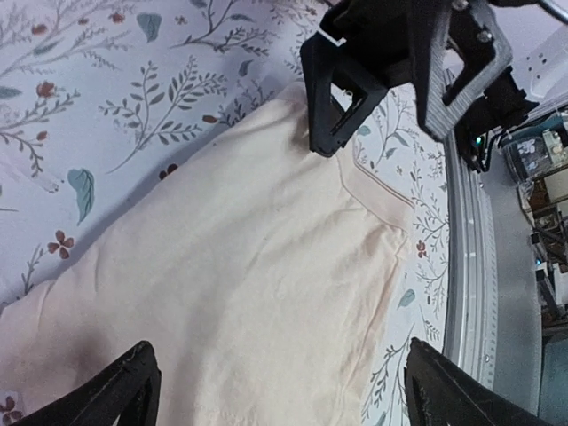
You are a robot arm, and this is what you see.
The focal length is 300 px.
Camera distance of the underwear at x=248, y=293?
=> Roughly 15.7 centimeters.
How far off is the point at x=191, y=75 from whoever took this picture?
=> It's 18.1 centimeters away.
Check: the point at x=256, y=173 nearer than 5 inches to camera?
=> no
